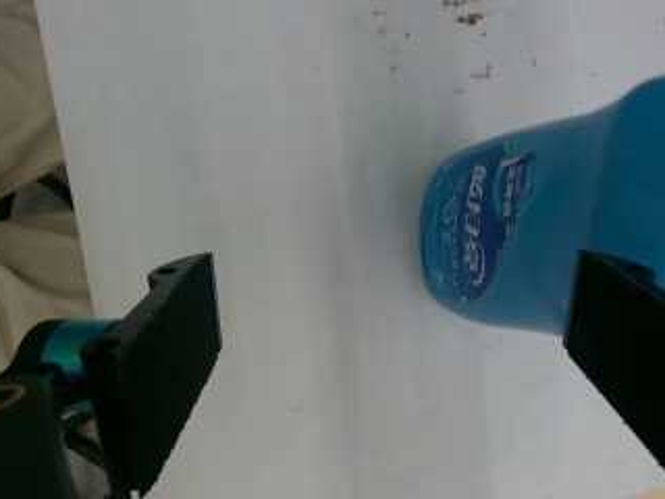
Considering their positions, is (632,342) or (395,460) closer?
(632,342)

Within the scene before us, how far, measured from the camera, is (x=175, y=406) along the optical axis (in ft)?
0.262

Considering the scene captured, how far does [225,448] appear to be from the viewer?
0.257 metres

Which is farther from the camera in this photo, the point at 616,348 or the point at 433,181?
the point at 433,181

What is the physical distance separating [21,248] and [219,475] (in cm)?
25.0

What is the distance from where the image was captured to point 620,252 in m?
0.089

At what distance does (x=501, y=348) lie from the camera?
27.2 cm

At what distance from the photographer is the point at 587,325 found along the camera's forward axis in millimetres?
94

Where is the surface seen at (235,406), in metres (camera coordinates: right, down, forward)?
(-0.055, 0.089, 0.258)

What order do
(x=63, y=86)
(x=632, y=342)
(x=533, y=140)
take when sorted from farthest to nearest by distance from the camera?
(x=63, y=86), (x=533, y=140), (x=632, y=342)

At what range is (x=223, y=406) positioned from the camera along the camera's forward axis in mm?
257

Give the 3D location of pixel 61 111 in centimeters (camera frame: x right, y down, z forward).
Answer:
(-14.6, -7.5, 24.6)

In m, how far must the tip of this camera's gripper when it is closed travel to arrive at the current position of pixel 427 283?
0.154

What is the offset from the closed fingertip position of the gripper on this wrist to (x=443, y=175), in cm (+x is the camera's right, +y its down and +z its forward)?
(4.8, -4.6, 12.7)

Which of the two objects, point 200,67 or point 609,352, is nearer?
point 609,352

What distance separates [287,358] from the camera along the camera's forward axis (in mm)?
260

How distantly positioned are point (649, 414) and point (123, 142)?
0.257 meters

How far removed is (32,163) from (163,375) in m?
0.426

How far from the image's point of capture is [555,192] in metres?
0.132

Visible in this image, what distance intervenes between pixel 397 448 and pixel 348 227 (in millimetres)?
134

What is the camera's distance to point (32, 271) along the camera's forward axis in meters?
0.353

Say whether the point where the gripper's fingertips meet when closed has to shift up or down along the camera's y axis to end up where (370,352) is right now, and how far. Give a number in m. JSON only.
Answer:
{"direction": "down", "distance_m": 0.054}

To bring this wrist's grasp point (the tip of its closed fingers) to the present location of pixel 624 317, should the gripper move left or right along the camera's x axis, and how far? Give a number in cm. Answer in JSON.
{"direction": "right", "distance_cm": 4.2}

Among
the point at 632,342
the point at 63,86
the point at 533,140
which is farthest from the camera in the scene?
the point at 63,86

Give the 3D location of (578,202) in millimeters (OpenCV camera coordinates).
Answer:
(67, -13, 120)

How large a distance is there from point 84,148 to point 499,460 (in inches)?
11.86

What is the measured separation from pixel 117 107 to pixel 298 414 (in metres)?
0.199
